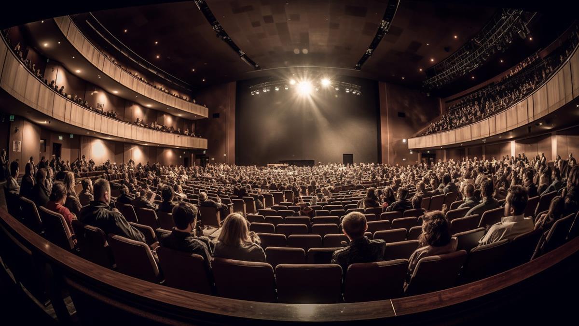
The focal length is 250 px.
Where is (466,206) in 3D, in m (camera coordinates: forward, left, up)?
(4.46, -3.18, -0.78)

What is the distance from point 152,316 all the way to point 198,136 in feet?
90.9

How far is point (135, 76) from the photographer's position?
60.3 ft

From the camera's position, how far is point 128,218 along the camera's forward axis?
4.92m

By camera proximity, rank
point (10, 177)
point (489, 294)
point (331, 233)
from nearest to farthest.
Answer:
point (489, 294), point (331, 233), point (10, 177)

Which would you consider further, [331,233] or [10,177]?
[10,177]

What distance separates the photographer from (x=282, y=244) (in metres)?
3.27

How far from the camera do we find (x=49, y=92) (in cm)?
1058

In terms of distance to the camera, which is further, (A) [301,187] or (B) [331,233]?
(A) [301,187]

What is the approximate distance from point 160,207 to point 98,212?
223cm

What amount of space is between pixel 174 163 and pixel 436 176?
23.7 meters

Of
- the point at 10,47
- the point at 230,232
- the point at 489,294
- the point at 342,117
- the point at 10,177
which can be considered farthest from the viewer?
the point at 342,117

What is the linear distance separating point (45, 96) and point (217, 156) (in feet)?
57.0

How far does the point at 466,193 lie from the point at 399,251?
2941mm

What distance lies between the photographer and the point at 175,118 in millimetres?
26234

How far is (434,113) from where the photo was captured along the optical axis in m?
27.3

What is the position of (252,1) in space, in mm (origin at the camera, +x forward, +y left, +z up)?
(14125, 2101, 9171)

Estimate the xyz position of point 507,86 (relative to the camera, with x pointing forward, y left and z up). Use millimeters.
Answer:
(17500, -15360, 5375)

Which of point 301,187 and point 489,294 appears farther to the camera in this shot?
point 301,187

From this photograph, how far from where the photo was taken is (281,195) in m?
8.77

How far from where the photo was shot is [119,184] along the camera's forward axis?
861cm

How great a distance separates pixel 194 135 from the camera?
2623 centimetres

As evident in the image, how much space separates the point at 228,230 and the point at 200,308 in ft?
4.76
